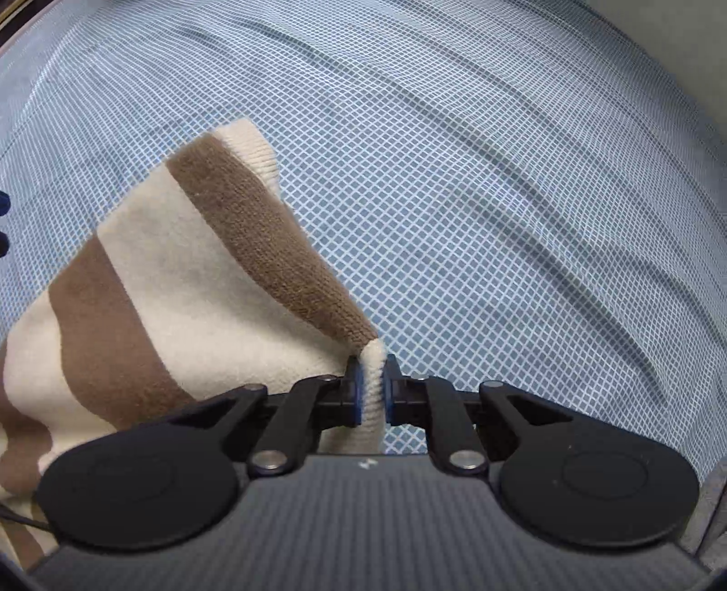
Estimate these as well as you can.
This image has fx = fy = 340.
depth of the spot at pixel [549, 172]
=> 256 millimetres
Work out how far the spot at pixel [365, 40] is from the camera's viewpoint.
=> 300 millimetres
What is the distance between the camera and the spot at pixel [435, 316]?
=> 211 millimetres
